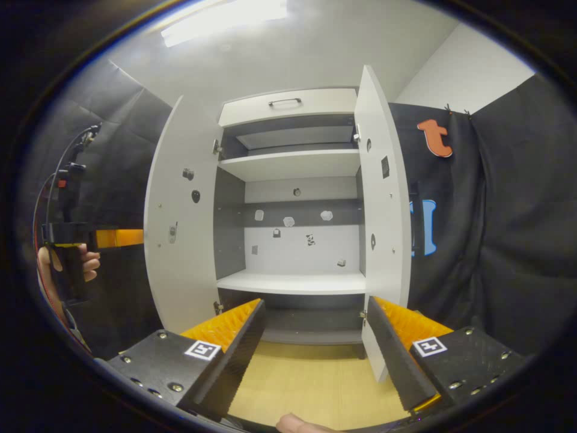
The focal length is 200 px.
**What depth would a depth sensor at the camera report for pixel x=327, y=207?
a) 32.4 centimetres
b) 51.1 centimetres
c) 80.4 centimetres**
c

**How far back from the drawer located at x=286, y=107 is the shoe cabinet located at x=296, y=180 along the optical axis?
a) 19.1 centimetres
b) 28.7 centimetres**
b

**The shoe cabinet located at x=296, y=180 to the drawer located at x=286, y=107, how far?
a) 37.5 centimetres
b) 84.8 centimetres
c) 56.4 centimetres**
a

